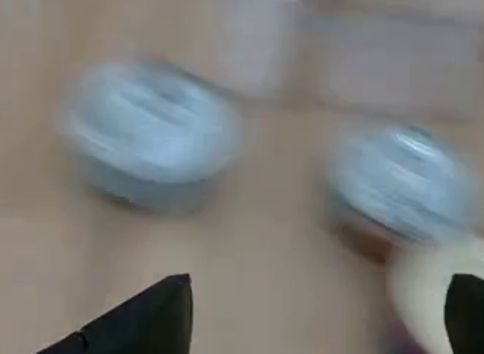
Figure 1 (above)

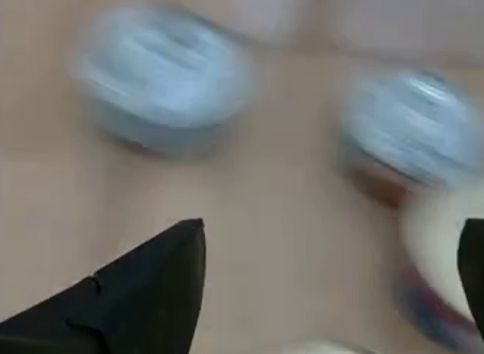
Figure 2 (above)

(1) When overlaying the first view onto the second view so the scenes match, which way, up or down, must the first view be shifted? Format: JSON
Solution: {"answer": "up"}
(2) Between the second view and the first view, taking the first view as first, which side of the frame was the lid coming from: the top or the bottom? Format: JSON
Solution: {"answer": "the bottom"}
